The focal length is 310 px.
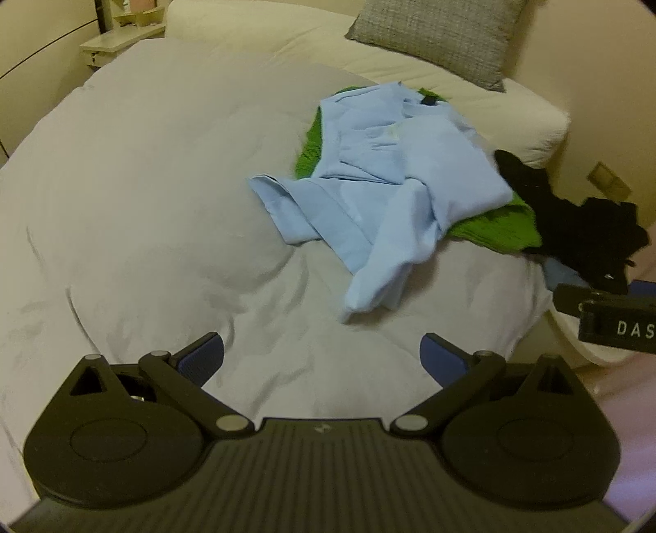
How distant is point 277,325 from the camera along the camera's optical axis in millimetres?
444

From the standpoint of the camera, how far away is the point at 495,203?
0.444 meters

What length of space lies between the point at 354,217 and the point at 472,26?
1.799ft

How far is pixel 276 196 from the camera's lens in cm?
48.9

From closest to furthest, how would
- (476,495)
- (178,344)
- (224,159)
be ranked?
1. (476,495)
2. (178,344)
3. (224,159)

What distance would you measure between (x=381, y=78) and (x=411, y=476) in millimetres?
803

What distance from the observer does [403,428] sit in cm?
6.0

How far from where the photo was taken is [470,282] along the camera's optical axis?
45.0cm

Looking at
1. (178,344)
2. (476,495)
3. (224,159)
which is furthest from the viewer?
(224,159)

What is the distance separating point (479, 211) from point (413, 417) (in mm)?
452

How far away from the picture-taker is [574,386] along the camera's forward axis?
0.210ft

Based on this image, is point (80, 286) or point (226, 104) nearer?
point (80, 286)

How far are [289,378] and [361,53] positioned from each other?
75.5 cm

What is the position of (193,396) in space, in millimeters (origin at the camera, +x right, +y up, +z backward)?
(-34, -34, -72)

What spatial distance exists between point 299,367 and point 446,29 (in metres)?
0.760

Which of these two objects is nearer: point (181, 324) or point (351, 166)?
point (181, 324)

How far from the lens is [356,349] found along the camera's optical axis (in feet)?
1.418

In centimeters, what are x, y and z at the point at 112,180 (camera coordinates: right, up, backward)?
(-40.3, 17.1, -48.3)

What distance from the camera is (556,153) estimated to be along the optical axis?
695mm

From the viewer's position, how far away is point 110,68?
714mm

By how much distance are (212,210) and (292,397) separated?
312 mm

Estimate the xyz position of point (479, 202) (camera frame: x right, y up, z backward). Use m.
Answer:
(0.244, 0.102, -0.426)
